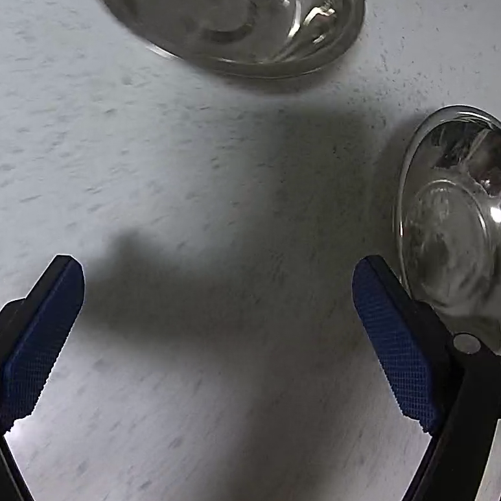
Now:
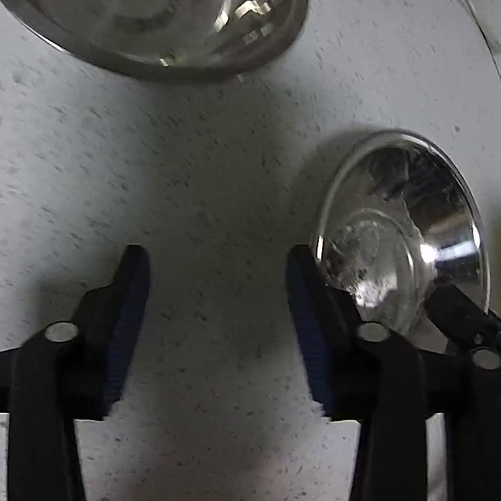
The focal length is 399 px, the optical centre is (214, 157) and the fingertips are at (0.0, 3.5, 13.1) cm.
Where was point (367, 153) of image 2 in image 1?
[432, 129]
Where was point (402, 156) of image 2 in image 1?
[465, 129]
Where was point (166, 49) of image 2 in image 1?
[250, 56]
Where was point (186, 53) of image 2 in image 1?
[267, 58]
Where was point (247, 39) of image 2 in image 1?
[316, 41]
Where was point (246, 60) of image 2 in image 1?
[315, 58]
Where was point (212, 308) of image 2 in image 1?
[290, 271]
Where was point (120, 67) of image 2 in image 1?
[212, 69]
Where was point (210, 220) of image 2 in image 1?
[289, 196]
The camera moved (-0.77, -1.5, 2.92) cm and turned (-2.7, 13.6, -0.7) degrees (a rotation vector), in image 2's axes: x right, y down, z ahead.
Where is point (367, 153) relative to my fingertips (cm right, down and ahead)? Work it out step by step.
Match in image 1: (432, 129)
Lens distortion: too large to triangulate
Depth by eye ≈ 16.8 cm
Right of the camera ≈ 6.8 cm
Down from the camera ≈ -0.2 cm
Offset = (right, down, depth) − fingertips = (6.8, -0.2, 16.8) − (0.0, 3.5, 13.1) = (6.8, -3.7, 3.7) cm
Is that point where the fingertips would close? no
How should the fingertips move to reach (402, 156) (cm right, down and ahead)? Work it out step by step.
Match in image 1: (465, 129)
Lens distortion: too large to triangulate
Depth by eye ≈ 18.0 cm
Right of the camera ≈ 9.2 cm
Down from the camera ≈ -0.1 cm
Offset = (right, down, depth) − fingertips = (9.2, -0.1, 18.0) − (0.0, 3.5, 13.1) = (9.2, -3.6, 4.9) cm
Is that point where the fingertips would close? no
